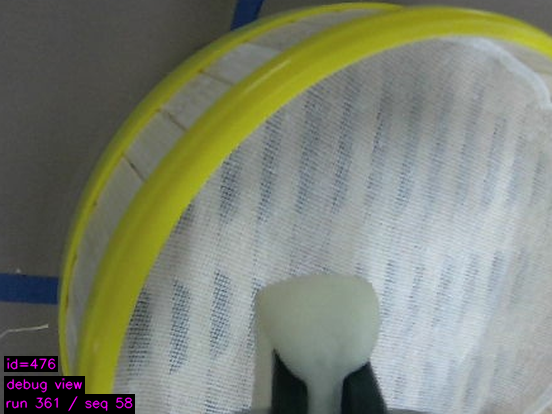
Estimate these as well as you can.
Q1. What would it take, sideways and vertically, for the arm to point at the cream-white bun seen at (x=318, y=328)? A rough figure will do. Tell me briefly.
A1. 0 inches to the left and 1 inch up.

